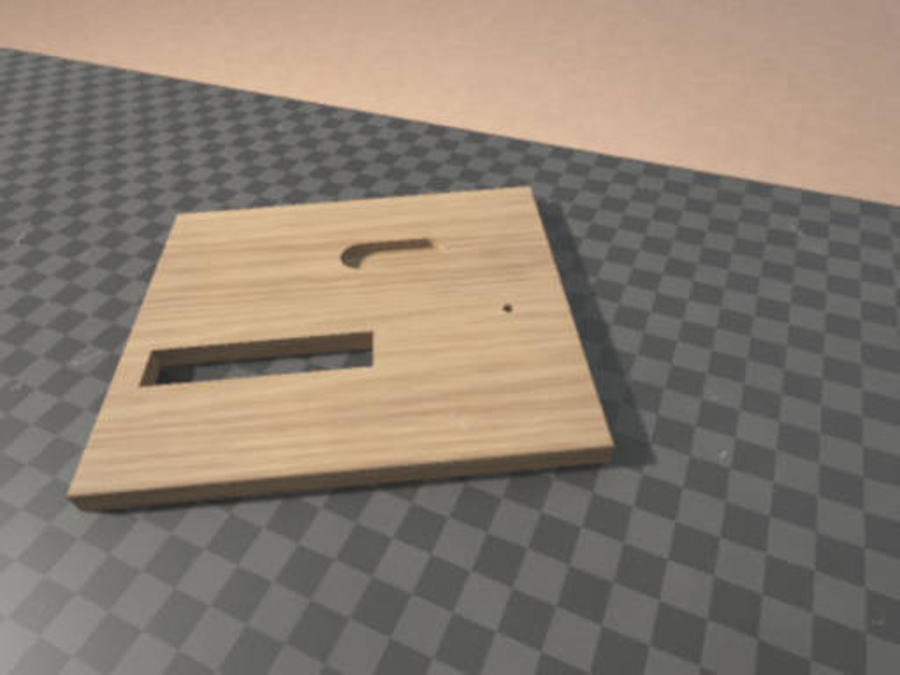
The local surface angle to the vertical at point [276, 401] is 90 deg.
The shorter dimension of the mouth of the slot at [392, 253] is 18 millimetres.
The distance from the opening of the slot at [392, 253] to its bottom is 5 millimetres.
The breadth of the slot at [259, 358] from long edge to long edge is 18 millimetres.
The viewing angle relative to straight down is 44 deg.
